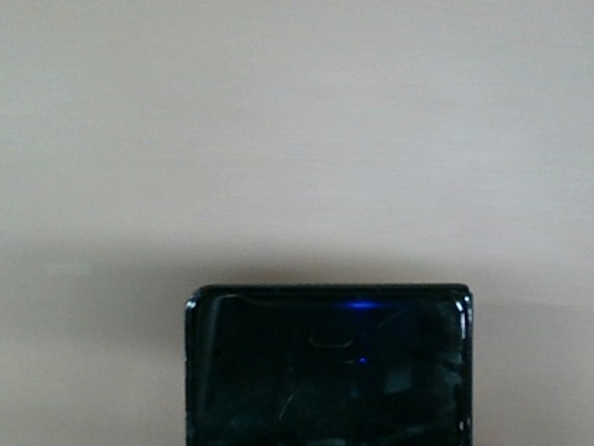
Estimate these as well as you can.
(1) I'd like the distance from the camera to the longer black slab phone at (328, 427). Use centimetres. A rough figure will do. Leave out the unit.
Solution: 13
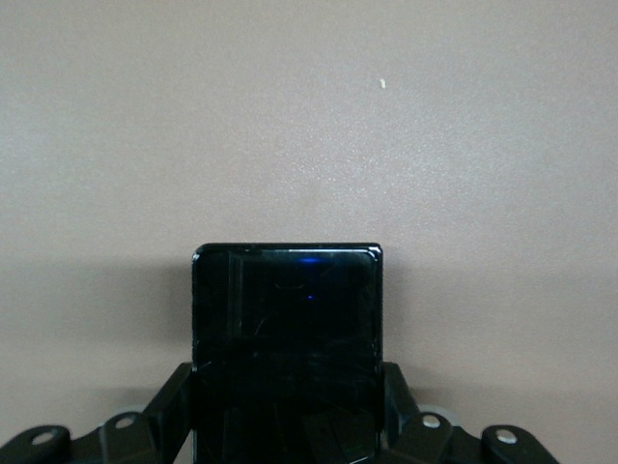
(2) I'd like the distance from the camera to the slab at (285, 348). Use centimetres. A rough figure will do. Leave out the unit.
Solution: 13
